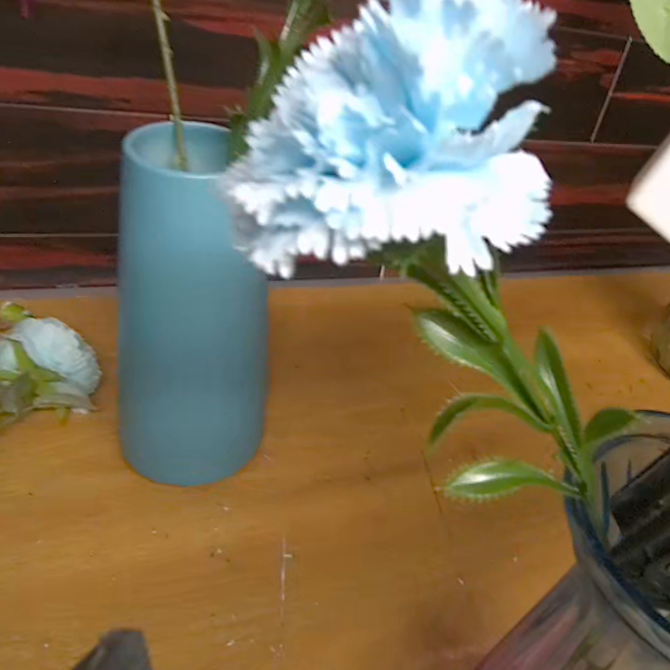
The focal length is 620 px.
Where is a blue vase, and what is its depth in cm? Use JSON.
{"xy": [189, 285], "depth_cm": 34.7}
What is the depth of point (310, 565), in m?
0.396
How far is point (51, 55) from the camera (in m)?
0.459
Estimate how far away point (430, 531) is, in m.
0.435
